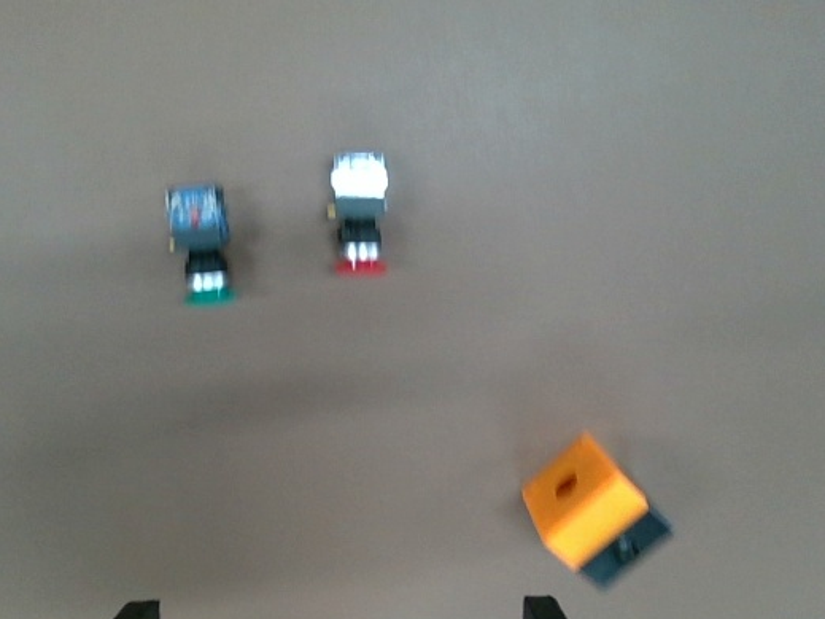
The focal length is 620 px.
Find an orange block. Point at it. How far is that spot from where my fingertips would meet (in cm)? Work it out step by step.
Where the fingertips would meet: pixel (343, 608), depth ≈ 16.4 cm
Orange block: pixel (584, 503), depth ≈ 43.1 cm
Ahead = object depth − fingertip depth = 43.1 − 16.4 = 26.7 cm
Right of the fingertips ≈ 15.2 cm
Down from the fingertips ≈ 2.4 cm
Distance = √(ahead² + right² + down²) = √(26.7² + 15.2² + 2.4²) = 30.8 cm
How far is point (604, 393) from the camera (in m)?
0.477
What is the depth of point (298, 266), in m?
0.444
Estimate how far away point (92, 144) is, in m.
0.414
